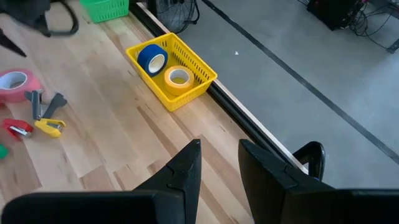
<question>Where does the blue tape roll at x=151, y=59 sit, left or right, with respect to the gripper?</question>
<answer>Left</answer>
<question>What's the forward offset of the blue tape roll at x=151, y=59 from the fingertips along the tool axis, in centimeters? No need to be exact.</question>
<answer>30 cm</answer>
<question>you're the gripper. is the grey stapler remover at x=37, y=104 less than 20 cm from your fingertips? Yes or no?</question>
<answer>No</answer>
